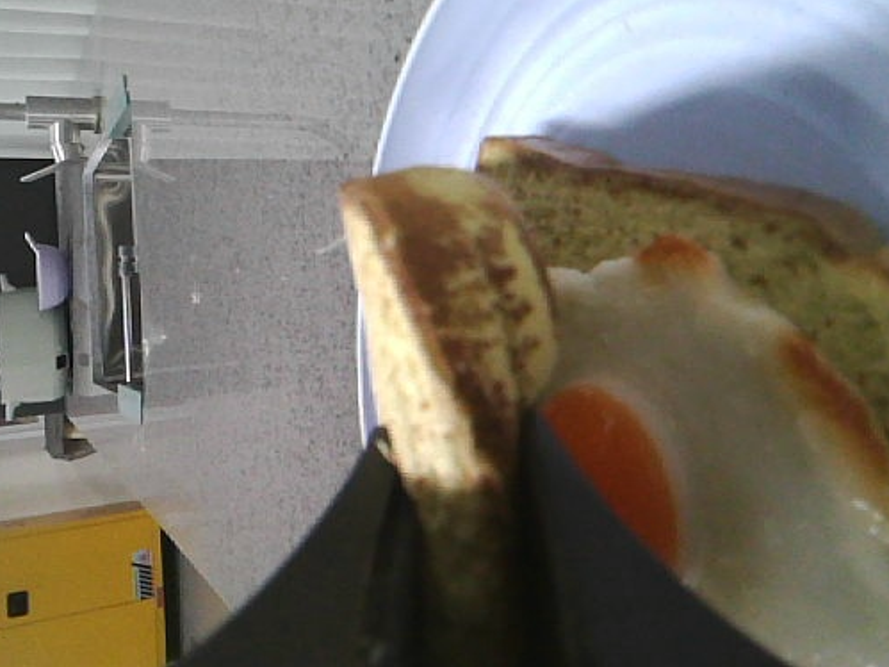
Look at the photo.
For the fingers to line up with the fried egg at pixel (729, 446), the hand should shift 40 millimetres to the right.
The z-distance from the camera to the fried egg at pixel (729, 446) is 134 millimetres.
